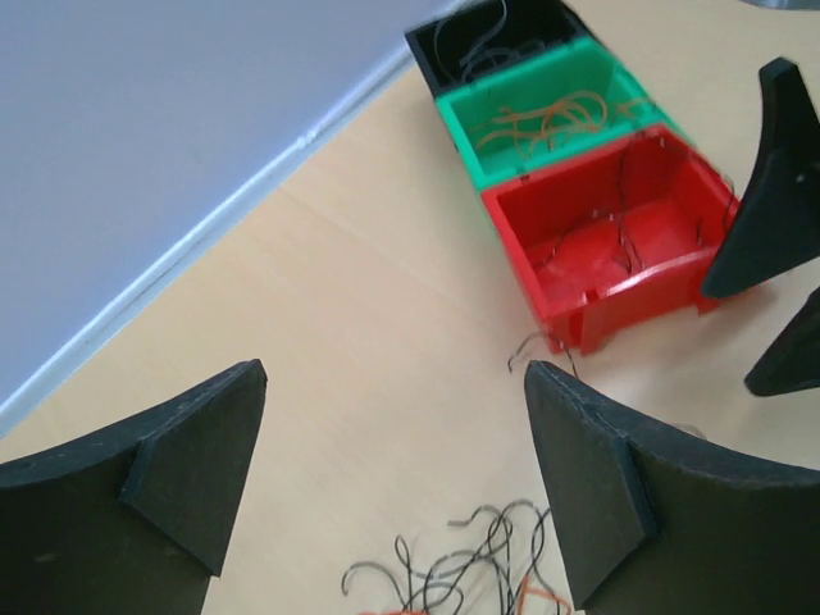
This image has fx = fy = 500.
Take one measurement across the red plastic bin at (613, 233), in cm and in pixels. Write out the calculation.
True span ≈ 12.7 cm
Edge pixels: (591, 149), (654, 316)
Span in the image = √((654 − 591)² + (316 − 149)²) = 178 px
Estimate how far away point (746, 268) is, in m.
0.276
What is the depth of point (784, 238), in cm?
26.3
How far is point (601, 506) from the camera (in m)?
0.093
